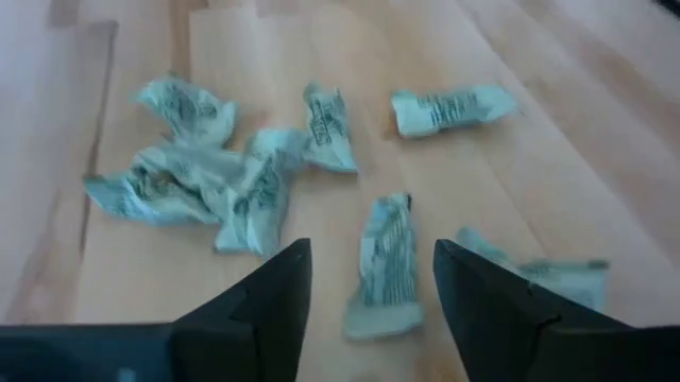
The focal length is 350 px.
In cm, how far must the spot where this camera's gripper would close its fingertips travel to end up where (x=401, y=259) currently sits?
2.0

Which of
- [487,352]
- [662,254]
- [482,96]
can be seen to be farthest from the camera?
[482,96]

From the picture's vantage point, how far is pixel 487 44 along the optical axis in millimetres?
209

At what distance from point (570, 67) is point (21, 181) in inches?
11.21

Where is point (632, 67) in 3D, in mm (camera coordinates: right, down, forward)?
(169, -74, 199)

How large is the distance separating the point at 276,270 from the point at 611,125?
185 millimetres

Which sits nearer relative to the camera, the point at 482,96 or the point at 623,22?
the point at 482,96

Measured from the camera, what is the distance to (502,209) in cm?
14.4

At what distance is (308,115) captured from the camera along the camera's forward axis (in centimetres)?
16.2

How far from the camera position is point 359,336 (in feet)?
0.372

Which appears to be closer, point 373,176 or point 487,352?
point 487,352

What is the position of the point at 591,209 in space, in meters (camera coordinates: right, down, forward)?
(0.105, 0.006, 0.145)

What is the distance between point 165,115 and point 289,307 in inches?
5.03

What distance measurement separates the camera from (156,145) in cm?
14.9

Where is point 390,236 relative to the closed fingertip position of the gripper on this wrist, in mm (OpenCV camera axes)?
(8, -3, 21)

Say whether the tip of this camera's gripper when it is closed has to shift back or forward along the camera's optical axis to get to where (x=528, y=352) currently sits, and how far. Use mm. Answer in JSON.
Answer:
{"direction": "back", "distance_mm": 48}

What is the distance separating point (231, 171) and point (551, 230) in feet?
0.436

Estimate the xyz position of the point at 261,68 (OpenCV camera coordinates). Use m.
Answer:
(-0.046, -0.071, 0.193)

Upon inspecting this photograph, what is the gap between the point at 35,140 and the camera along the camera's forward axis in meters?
0.161

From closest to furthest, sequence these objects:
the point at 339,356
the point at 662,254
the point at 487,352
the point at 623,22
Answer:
1. the point at 487,352
2. the point at 339,356
3. the point at 662,254
4. the point at 623,22

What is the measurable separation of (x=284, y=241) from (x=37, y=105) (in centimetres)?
15.3

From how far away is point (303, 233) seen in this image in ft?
0.447

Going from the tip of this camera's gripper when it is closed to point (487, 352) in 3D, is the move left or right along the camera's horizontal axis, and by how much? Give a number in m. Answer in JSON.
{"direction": "right", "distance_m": 0.022}

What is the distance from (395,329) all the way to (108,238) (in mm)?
115

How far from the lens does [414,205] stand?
0.473 feet

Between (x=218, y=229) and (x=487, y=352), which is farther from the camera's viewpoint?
(x=218, y=229)

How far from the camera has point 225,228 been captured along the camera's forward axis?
0.129 metres
